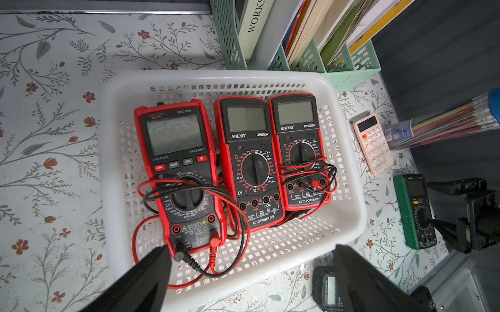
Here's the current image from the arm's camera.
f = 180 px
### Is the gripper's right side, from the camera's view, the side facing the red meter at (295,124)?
yes

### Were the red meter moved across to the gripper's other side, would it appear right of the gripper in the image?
no

